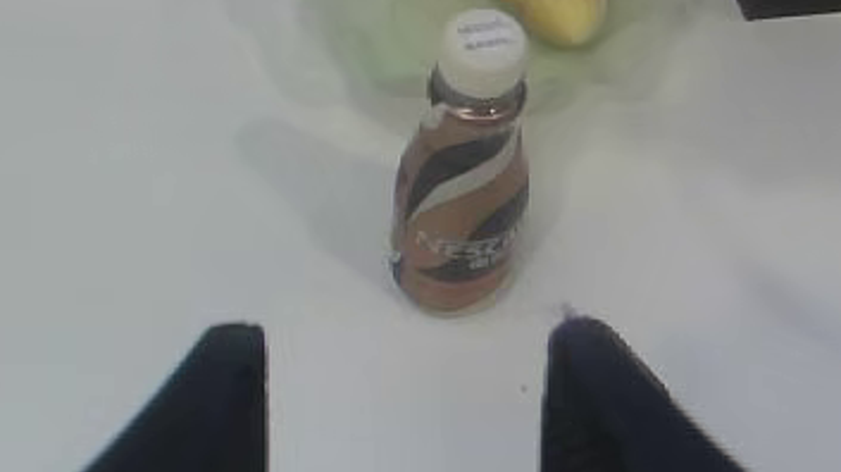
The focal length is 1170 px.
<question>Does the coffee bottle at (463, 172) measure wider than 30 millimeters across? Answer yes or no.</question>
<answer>Yes</answer>
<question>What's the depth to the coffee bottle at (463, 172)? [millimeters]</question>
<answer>454 millimeters</answer>
